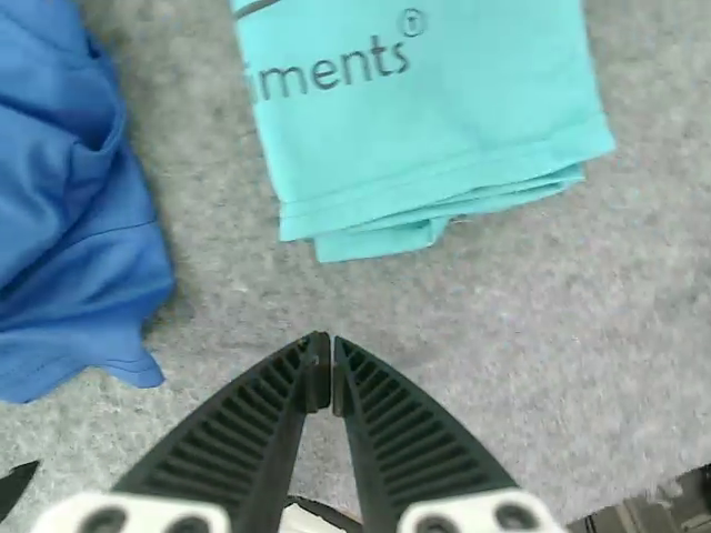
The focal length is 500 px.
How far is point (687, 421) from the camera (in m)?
0.282
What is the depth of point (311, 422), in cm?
27.2
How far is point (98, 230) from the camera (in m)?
0.236
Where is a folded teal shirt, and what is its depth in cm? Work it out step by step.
Location: (422, 123)
Endpoints: (260, 138), (593, 68)
Apparent size = √((593 - 260)² + (138 - 68)²) = 340 px
Actual size ≈ 14.9 cm
Distance from the camera = focal length · actual size / apparent size = 500 · 14.9 / 340 = 21.9 cm
